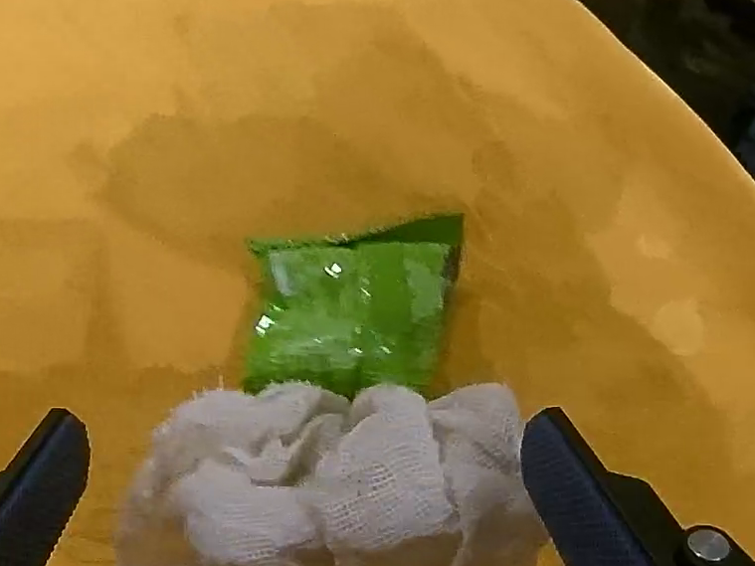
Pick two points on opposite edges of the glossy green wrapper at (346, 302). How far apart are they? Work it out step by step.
Actual size: about 4.9 cm
Edge pixels: (258, 297), (447, 308)
Size in pixels = sqrt((447 - 258)^2 + (308 - 297)^2) = 189 px
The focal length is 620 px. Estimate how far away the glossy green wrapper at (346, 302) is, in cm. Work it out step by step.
Depth = focal length * actual size / size in pixels = 620 * 4.9 / 189 = 16.1 cm
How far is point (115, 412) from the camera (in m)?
0.150
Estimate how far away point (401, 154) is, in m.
0.207
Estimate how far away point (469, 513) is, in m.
0.098
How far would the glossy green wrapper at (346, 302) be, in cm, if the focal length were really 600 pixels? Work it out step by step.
Depth = focal length * actual size / size in pixels = 600 * 4.9 / 189 = 15.6 cm
